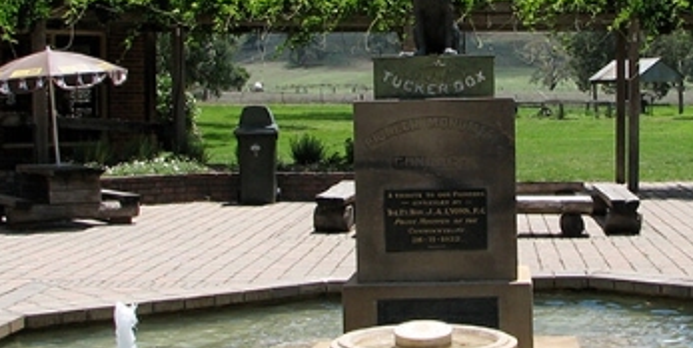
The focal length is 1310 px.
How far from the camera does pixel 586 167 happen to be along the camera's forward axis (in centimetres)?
2294

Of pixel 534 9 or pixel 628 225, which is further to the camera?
pixel 534 9

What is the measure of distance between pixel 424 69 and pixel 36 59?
358 inches

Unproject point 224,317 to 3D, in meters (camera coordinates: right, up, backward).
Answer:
(-0.81, -0.95, -8.76)

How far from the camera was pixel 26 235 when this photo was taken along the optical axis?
14120 mm

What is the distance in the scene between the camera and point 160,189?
18.1 metres

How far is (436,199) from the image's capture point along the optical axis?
22.4ft

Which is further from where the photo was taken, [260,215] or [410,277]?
[260,215]

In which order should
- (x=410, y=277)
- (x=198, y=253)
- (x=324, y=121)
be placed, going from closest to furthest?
(x=410, y=277) < (x=198, y=253) < (x=324, y=121)

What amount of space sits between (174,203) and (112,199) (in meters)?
2.51

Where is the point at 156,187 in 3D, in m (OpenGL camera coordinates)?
(-2.58, -0.18, -18.08)

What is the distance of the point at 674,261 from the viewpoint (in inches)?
429

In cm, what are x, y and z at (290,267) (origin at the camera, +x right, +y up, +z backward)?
(-46, -77, -1093)

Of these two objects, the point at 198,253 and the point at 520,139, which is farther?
the point at 520,139

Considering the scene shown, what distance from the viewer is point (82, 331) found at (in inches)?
328

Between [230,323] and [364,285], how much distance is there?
6.24 ft

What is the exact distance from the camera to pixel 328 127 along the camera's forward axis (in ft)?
133

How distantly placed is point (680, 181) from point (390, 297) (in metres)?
14.4

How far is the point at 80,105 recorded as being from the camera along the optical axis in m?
21.5

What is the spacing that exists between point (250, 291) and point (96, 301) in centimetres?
104

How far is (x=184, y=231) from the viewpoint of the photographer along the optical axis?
14.3 meters

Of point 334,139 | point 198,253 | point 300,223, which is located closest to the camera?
point 198,253

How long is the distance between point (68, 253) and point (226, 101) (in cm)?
6247
